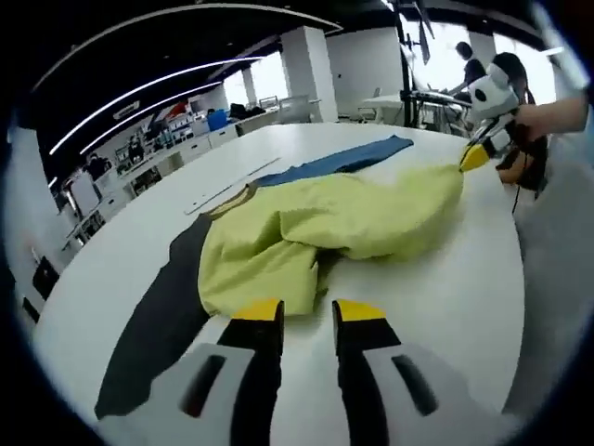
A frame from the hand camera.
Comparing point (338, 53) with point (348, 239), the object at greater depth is point (338, 53).
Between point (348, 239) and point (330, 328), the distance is 82 millimetres.
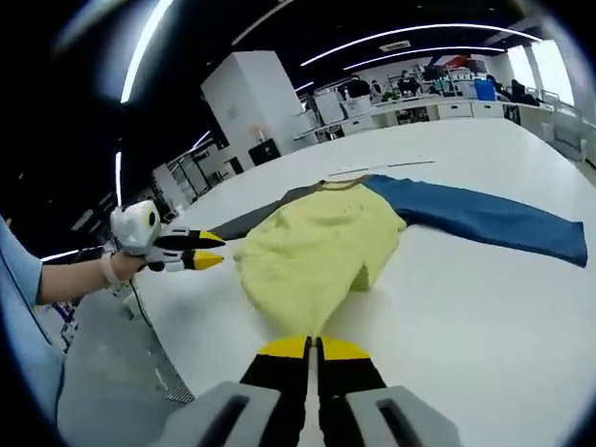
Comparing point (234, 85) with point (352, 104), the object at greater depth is point (234, 85).
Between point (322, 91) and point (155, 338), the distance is 2714 millimetres.
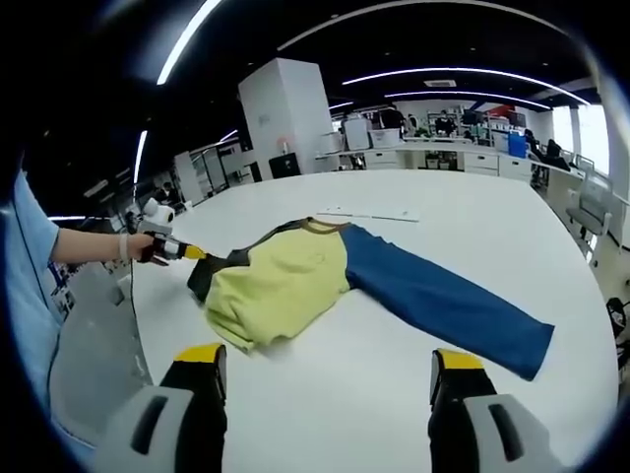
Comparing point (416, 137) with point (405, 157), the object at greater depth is point (416, 137).
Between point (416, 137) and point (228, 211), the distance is 5015 millimetres.
